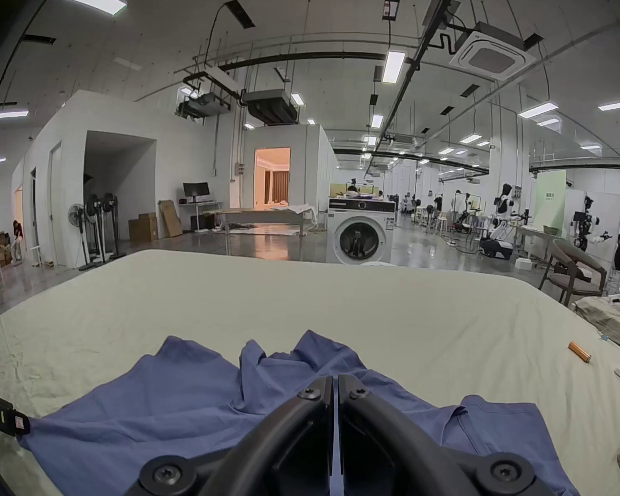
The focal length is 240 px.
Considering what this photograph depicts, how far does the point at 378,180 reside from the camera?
7778mm

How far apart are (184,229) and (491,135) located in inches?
352.90

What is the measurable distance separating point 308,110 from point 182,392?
9940 mm

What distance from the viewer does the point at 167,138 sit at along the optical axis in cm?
467.6

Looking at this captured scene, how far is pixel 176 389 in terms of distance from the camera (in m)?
0.271

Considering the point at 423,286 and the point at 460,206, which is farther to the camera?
the point at 460,206

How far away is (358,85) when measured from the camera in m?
7.154

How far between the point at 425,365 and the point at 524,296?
61.6 centimetres

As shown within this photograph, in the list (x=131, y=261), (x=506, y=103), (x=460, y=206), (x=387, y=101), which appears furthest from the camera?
(x=387, y=101)

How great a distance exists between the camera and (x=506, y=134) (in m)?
4.607

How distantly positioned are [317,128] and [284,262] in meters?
6.481

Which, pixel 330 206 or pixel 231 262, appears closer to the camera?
pixel 231 262

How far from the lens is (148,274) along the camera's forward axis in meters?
0.765

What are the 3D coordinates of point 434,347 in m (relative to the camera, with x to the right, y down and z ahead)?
(0.235, 0.187, 0.376)

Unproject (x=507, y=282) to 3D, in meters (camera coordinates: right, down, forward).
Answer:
(0.823, 0.121, 0.743)

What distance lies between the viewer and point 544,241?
135.30 inches

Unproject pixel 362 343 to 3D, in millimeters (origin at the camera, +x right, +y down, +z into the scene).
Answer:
(96, 179, 409)

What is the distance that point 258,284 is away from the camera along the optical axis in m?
0.715

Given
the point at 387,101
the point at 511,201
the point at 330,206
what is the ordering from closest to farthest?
the point at 330,206, the point at 511,201, the point at 387,101

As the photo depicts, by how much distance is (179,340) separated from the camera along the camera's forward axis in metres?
0.359

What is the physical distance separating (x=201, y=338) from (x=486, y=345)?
1.912 ft

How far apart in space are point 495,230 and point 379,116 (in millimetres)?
4765

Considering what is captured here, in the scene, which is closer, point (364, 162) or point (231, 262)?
point (231, 262)
